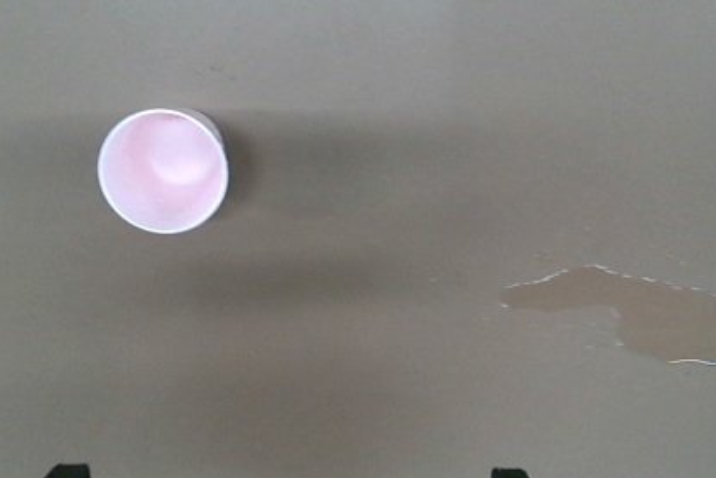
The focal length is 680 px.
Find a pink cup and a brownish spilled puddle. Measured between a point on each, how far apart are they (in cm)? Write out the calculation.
Pink cup: pixel (162, 157), depth ≈ 47.5 cm
Brownish spilled puddle: pixel (669, 323), depth ≈ 55.8 cm
Difference in the image plane ≈ 41.9 cm
Depth difference = 55.8 - 47.5 = 8.3 cm
Total distance = sqrt(difference in the image plane^2 + depth difference^2) = sqrt(41.9^2 + 8.3^2) = 42.7 cm
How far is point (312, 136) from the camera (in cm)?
49.0
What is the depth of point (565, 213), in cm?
52.2
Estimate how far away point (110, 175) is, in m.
0.416
